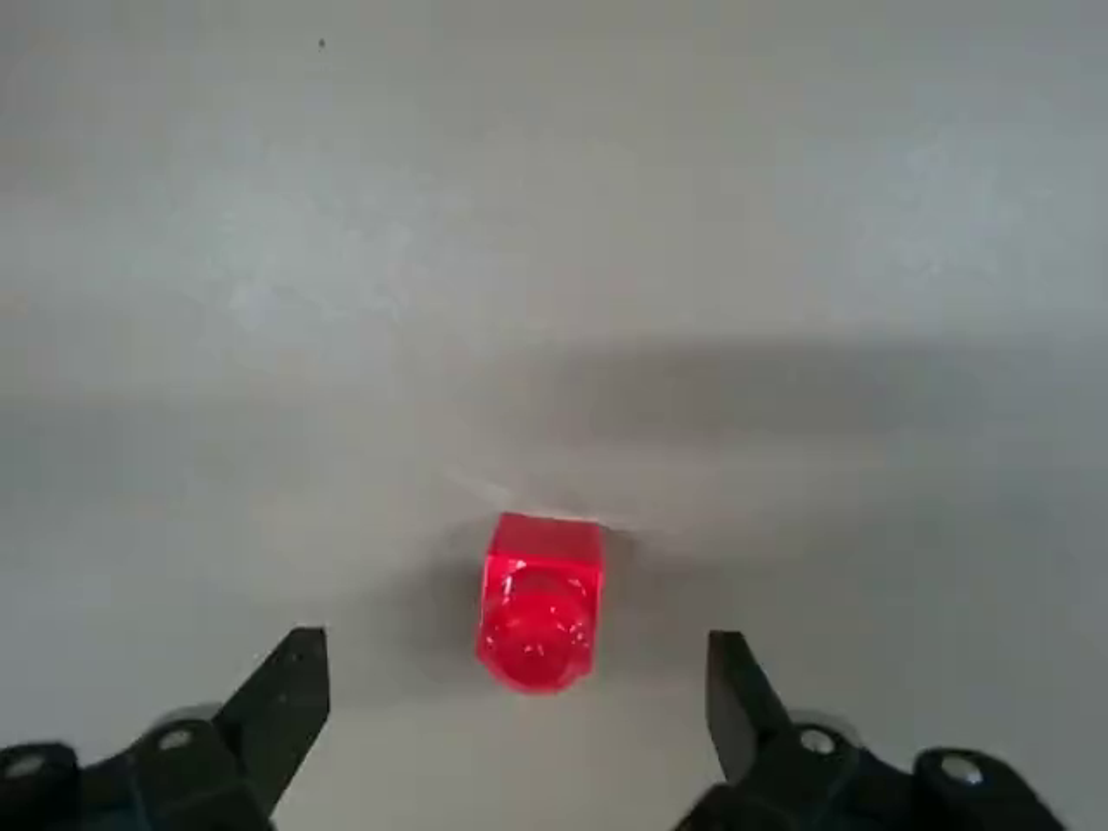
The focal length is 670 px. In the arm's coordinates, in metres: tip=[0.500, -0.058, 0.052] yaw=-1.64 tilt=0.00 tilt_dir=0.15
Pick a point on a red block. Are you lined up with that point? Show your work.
Red block: pixel (542, 599)
Spot straight below the gripper: (522, 634)
Offset right in the image ≈ 0.005 m
Offset up in the image ≈ 0.007 m
Image right, in the arm's axes = (cos(yaw), sin(yaw)) = (cos(-1.64), sin(-1.64)) = (-0.069, -0.998)
Image up, in the arm's axes = (-sin(yaw), cos(yaw)) = (0.998, -0.069)
Move = offset right × image right + offset up × image up = 0.005 × (-0.069, -0.998) + 0.007 × (0.998, -0.069) = (0.007, -0.005) m
New position = tip + move = (0.500, -0.058) + (0.007, -0.005) = (0.507, -0.063) m
Distance to move = √(0.007² + (-0.005)²) = 0.009 m
Lined up (within 0.02 m)? 0.009 < 0.02, so yes
